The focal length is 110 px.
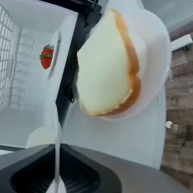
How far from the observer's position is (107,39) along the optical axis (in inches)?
5.18

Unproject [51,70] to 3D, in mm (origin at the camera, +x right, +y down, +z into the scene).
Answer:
(-112, -69, 253)

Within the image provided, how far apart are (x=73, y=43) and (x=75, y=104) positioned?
14.4 cm

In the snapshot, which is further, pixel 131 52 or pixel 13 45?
pixel 13 45

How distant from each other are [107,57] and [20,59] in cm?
37.2

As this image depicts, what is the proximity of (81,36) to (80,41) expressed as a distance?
0.037ft

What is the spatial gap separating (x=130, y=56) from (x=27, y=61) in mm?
390

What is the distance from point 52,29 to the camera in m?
0.299

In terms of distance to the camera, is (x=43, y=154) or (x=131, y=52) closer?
(x=43, y=154)

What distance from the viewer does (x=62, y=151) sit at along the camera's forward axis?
95mm

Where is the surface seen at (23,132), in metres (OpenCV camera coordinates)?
(-0.234, 0.124, 0.290)

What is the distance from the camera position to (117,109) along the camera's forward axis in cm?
11.3

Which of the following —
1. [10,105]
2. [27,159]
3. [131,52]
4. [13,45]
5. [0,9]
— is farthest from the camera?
[10,105]

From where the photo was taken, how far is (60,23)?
0.240 meters

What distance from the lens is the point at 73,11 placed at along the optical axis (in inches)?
7.65

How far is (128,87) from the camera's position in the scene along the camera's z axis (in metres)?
0.102

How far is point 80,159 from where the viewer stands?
0.077m
